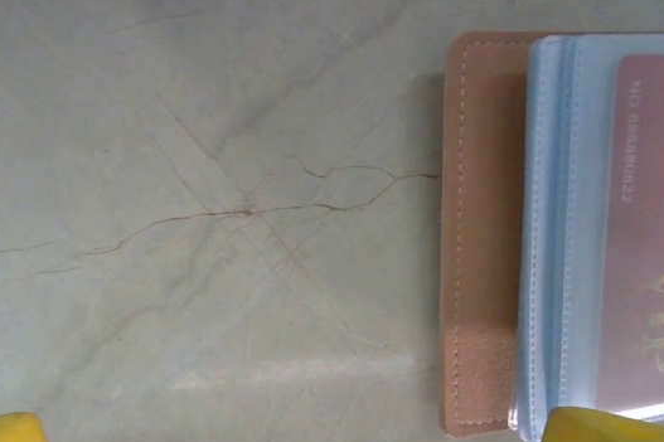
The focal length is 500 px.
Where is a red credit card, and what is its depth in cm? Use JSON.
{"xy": [650, 301], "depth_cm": 12.2}
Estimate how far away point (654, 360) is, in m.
0.125
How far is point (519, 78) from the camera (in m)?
0.124
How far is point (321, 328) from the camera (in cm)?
13.9
